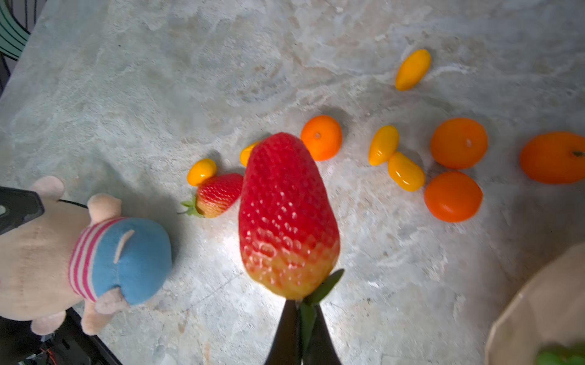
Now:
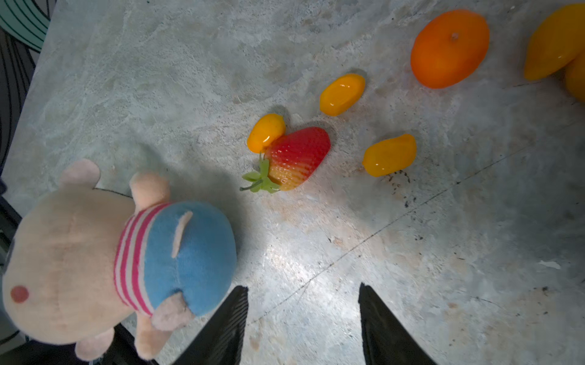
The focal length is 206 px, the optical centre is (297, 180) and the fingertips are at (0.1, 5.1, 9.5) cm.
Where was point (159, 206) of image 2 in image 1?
[110, 221]
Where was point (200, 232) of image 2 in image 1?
[139, 245]
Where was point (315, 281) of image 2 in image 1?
[229, 284]
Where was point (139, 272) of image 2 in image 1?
[88, 271]
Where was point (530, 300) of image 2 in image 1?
[360, 307]
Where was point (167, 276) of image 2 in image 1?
[109, 276]
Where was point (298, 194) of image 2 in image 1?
[223, 219]
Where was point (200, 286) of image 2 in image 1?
[135, 284]
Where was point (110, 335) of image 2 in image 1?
[61, 317]
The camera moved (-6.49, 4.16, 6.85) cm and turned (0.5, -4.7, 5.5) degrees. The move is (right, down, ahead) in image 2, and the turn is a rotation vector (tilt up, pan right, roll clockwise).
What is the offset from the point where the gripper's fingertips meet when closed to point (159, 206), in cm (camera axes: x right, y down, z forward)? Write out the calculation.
Match in image 1: (110, 221)
Lens distortion: small
Without the rotation = (110, 221) rotated by (-0.5, 4.7, -5.5) degrees = (143, 236)
Disparity in y = 236 - 206 = 30 px
Pixels from centre = 236 - 180 = 56 px
Depth = (focal length · move down - pixels from centre · move ahead) / disparity = (206 · 4.16 - 56 · 6.85) / 30 = (856.96 - 383.6) / 30 = 473.36 / 30 = 15.8 cm
Right of the camera ≈ -10.6 cm
Down from the camera ≈ 1.8 cm
From the fingertips = (right, down, depth) - fingertips = (-10.6, 1.8, 15.8) - (0.1, 5.1, 9.5) = (-10.7, -3.3, 6.3) cm
Would the fingertips close on that exact spot? no
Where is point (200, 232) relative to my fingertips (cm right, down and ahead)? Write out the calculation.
Match in image 1: (139, 245)
Lens distortion: small
Without the rotation = (139, 245) rotated by (-0.5, 4.7, -5.5) degrees = (170, 257)
Disparity in x = 170 - 200 = -30 px
Pixels from centre = 170 - 297 = -127 px
Depth = (focal length · move right - pixels from centre · move ahead) / disparity = (206 · (-6.49) - (-127) · 6.85) / (-30) = (-1336.94 - (-869.95)) / (-30) = -466.99 / (-30) = 15.6 cm
Right of the camera ≈ -7.5 cm
Down from the camera ≈ 3.7 cm
From the fingertips = (right, down, depth) - fingertips = (-7.5, 3.7, 15.6) - (0.1, 5.1, 9.5) = (-7.6, -1.4, 6.1) cm
Would the fingertips close on that exact spot? no
